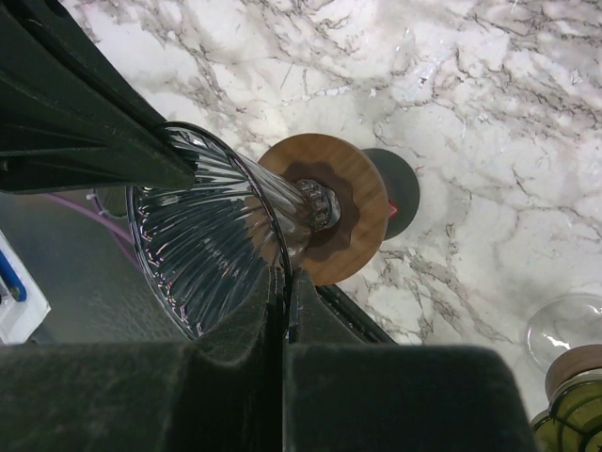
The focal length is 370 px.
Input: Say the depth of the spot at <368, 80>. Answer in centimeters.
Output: 35.3 cm.
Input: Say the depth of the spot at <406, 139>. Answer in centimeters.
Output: 34.7 cm.
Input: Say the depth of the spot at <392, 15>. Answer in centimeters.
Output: 33.4 cm.
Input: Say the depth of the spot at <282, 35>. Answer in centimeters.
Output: 38.5 cm.
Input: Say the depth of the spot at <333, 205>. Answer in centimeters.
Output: 23.3 cm.
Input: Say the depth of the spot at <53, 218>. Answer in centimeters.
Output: 61.2 cm.
